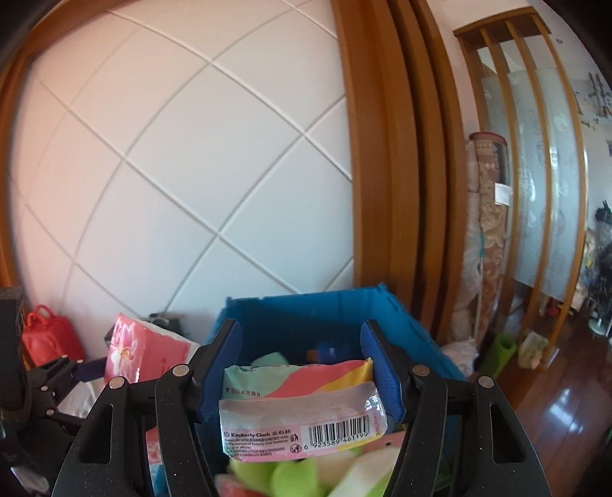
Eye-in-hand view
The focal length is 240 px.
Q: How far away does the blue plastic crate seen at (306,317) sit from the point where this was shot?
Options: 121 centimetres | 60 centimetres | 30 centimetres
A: 60 centimetres
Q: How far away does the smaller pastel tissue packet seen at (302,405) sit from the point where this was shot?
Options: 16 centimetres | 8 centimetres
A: 8 centimetres
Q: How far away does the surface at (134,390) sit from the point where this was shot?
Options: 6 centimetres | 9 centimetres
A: 6 centimetres
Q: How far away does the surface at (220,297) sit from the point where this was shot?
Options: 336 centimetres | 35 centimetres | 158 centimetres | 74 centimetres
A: 74 centimetres
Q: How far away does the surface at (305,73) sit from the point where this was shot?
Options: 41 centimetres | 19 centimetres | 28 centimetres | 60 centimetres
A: 60 centimetres
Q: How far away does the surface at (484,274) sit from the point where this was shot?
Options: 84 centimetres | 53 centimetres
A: 84 centimetres
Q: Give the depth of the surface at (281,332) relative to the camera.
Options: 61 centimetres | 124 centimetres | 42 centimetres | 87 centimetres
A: 61 centimetres
